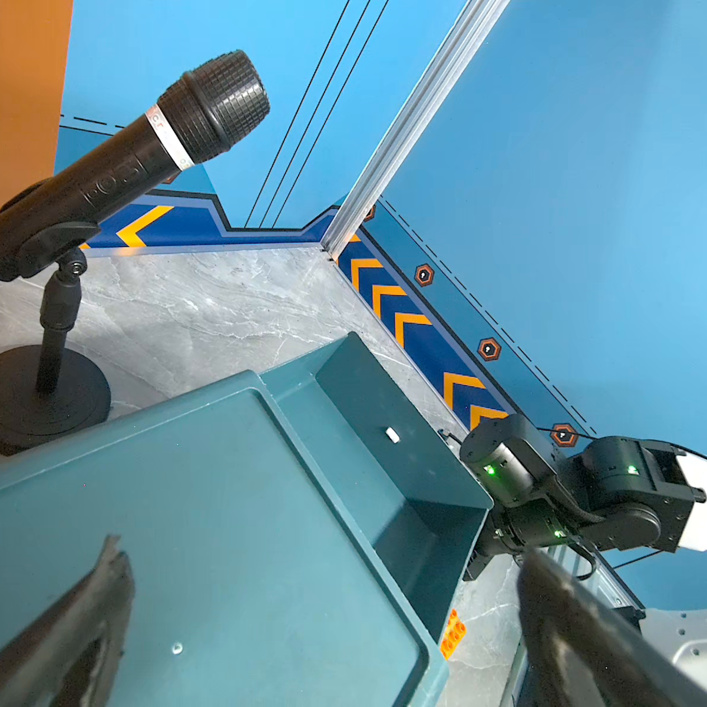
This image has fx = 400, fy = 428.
Distance between end-effector fingertips and the microphone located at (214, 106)? Report lengths in mm. -> 237 mm in a straight line.
With 140 mm more along my pointing direction, would I still be short of the round-based stand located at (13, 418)? Write 1 for yes and 0 for no. -> 1
Camera view: the round-based stand left or right of the gripper? -> Should be left.
